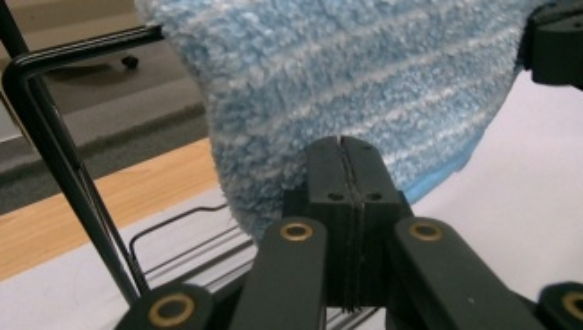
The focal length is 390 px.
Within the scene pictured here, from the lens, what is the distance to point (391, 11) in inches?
4.67

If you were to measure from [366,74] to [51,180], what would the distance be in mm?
1347

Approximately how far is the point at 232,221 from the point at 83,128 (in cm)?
124.3

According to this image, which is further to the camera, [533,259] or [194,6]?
[533,259]

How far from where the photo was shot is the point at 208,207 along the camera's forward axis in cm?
39.2

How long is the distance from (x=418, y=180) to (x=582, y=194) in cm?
38.8

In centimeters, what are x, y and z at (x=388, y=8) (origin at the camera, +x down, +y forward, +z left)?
(-4.9, 11.8, -3.0)

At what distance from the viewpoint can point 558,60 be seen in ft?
0.434

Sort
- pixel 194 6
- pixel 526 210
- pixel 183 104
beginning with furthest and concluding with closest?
pixel 183 104 > pixel 526 210 > pixel 194 6

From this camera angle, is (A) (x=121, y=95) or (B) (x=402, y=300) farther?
(A) (x=121, y=95)

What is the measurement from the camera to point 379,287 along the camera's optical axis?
0.082 metres

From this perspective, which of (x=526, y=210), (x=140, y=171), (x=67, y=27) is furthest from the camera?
(x=67, y=27)

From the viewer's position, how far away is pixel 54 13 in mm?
1134

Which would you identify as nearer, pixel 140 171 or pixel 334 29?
pixel 334 29

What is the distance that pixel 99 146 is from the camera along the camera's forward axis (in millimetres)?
1337

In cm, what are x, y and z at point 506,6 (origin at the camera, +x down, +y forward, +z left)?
(-5.7, 13.4, -7.7)

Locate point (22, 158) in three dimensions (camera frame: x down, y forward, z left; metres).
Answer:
(-0.021, 1.279, 0.878)

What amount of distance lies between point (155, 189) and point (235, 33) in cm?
38.0

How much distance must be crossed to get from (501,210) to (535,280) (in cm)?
7.9

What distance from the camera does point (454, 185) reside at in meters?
0.423

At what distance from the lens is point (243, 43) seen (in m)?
0.079

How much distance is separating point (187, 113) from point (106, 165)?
1.149 ft

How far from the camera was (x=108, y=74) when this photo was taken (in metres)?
1.654
